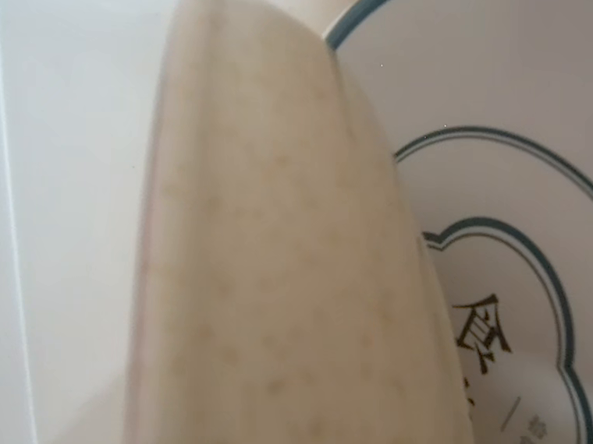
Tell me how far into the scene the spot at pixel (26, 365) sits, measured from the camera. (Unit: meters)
About 0.198 meters from the camera.
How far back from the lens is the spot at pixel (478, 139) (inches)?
Maybe 4.6 inches.
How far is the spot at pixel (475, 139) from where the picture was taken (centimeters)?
Roughly 11.8 centimeters.
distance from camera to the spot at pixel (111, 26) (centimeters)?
18.0 centimeters or so.
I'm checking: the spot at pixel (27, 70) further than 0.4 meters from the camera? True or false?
False
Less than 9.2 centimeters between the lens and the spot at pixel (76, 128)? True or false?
False
